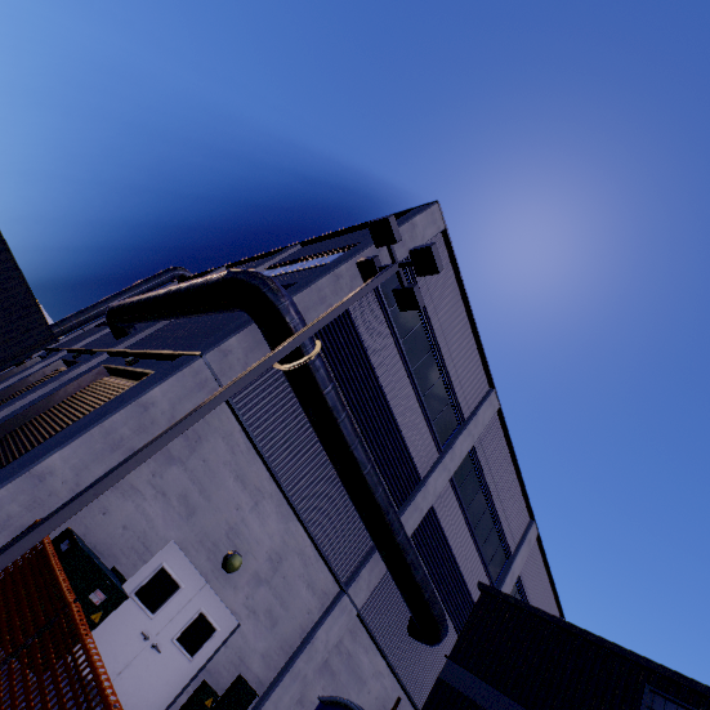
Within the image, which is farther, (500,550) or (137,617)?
(500,550)

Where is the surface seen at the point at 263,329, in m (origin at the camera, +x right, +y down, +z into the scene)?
(-1.96, -0.57, 8.81)

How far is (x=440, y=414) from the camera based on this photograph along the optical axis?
15.4 metres

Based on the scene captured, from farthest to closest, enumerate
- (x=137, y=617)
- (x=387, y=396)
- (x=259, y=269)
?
(x=259, y=269) > (x=387, y=396) > (x=137, y=617)

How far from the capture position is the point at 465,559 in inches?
656

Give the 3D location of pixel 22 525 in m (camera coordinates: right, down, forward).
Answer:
(-5.47, 2.79, 6.64)

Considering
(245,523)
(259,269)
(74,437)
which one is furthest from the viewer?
(259,269)

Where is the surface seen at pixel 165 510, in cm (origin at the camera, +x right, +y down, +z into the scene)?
(-392, 322, 844)

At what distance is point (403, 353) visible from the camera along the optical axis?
13712 millimetres

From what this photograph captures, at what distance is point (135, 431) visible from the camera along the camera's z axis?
308 inches

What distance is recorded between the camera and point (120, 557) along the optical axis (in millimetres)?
7863

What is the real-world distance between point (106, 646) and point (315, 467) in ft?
18.5

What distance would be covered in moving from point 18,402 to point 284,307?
10301 mm

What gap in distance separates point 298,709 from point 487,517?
34.4ft

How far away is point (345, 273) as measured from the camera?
455 inches

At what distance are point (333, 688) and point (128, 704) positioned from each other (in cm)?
597

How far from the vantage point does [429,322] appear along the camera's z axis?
14672mm

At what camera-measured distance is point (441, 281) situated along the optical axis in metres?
15.1

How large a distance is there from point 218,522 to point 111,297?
24.4 meters

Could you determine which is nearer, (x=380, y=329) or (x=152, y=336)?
(x=380, y=329)

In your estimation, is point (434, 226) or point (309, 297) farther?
point (434, 226)

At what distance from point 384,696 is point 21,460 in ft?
42.8

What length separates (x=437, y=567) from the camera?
1529 cm
